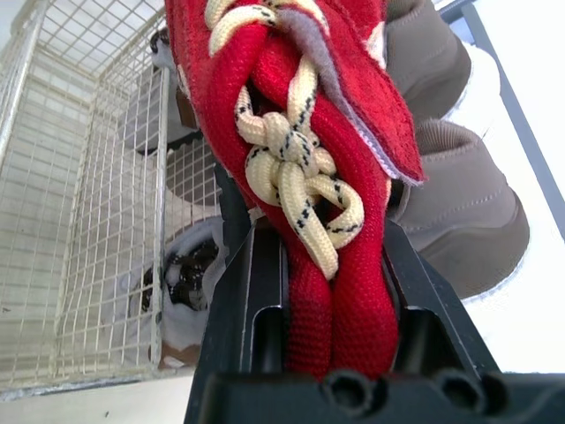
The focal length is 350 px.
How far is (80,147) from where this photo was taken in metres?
0.287

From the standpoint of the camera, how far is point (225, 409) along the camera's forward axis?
47 mm

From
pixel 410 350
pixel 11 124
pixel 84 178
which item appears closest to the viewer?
pixel 410 350

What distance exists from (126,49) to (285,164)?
0.311 m

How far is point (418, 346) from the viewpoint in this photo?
0.198 feet

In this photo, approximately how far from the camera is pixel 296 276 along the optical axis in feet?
0.204

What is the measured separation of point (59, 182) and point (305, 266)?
0.270m

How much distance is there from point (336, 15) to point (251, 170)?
3.4 cm

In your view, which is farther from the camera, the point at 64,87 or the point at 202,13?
the point at 64,87

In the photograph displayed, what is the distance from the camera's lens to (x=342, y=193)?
6.2cm

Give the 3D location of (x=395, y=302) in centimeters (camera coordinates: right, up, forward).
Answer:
(2.0, -1.6, 6.0)

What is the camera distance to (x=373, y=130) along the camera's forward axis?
2.51 inches

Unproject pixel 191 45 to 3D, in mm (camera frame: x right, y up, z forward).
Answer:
(-19, 33, 69)

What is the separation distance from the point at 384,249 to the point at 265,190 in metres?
0.027

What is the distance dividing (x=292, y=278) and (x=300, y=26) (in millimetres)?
45

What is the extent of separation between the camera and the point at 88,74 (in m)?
0.312

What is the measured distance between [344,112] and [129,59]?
317mm

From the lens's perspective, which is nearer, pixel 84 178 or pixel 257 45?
pixel 257 45

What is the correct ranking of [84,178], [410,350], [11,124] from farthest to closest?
[84,178] > [11,124] > [410,350]

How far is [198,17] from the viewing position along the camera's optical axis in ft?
0.230

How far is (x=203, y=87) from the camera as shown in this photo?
6.4 cm

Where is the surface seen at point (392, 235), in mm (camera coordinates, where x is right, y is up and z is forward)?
(23, -5, 73)

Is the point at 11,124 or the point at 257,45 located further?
the point at 11,124
